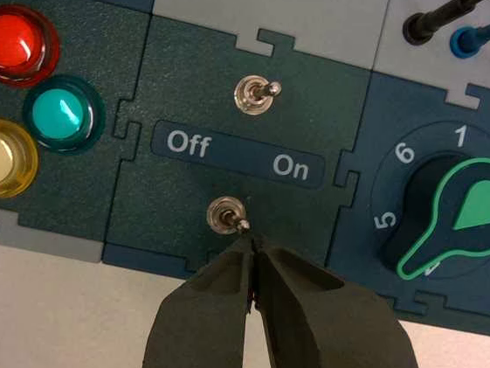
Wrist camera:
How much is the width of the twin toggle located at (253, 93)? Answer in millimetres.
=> 17 mm
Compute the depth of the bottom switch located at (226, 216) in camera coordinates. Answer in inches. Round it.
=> 6 in
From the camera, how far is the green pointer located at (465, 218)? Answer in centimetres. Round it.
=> 15 cm
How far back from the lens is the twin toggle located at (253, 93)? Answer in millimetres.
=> 158 mm
